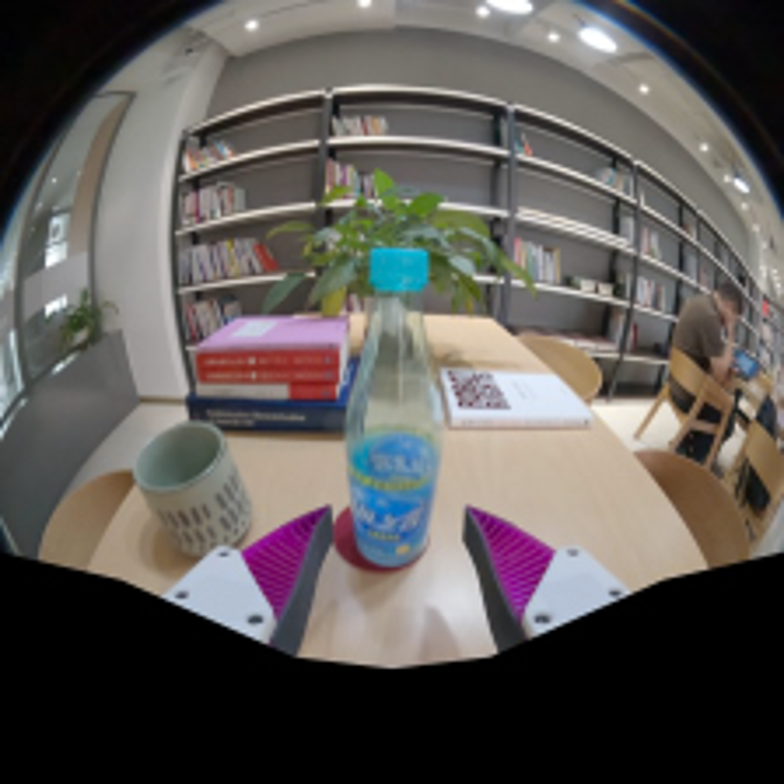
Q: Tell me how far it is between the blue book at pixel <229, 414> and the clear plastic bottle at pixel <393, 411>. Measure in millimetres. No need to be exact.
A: 309
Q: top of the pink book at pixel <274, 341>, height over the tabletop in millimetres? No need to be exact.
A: 121
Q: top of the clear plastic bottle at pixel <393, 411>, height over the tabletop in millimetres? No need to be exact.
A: 227
